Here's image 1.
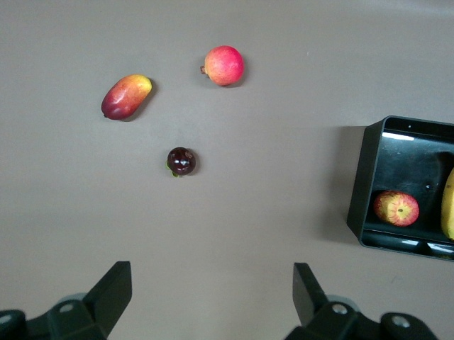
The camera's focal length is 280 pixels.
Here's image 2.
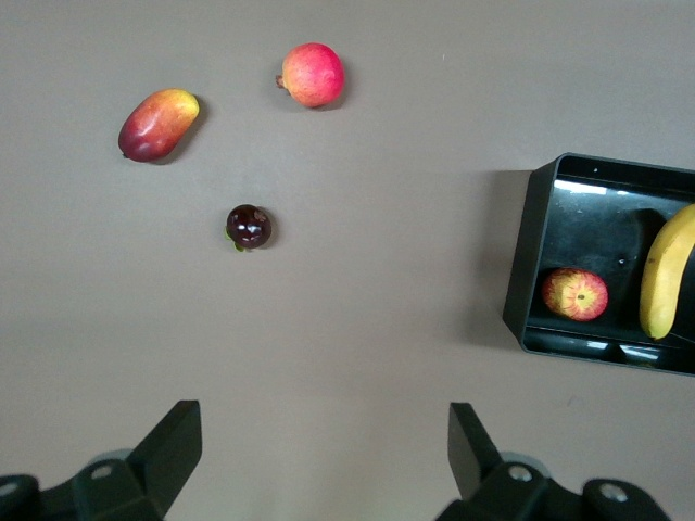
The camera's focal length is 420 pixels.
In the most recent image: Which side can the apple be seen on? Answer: Right
